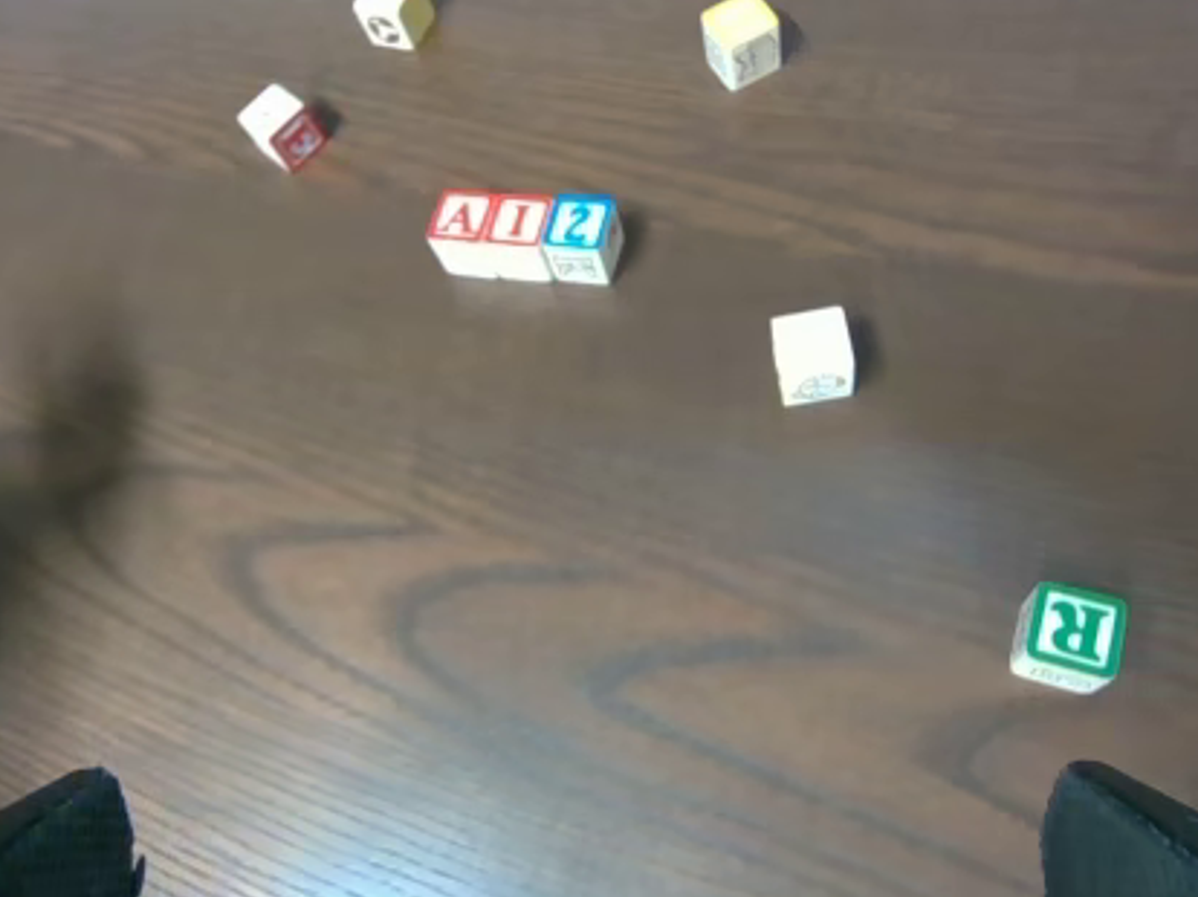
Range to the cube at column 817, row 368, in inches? 15.4 inches.
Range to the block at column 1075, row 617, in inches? 13.1 inches.
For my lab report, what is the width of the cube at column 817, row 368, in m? Something like 0.031 meters.
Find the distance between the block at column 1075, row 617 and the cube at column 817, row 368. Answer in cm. They're about 13.6 centimeters apart.
